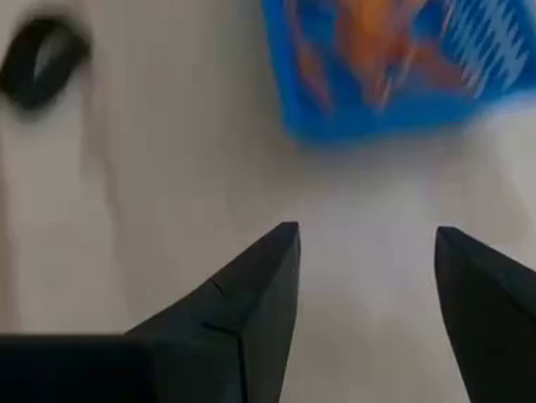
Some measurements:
[request] How should I move, left or right, to get my gripper in line with the blue basket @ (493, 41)?
[reply] The lateral correction needed for the blue basket is to the right.
[request] How much further along its pointing direction must the tool tip go to reach the level of the blue basket? Give it in m.
[reply] The blue basket lies ahead of the gripper tips, along the gripper axis, by 0.13 m.
[request] up or down, tool frame, gripper line to the blue basket, how far
Give it in m.
[reply] The gripper's vertical error to the blue basket, expressed in its own frame, is 0.03 m up.
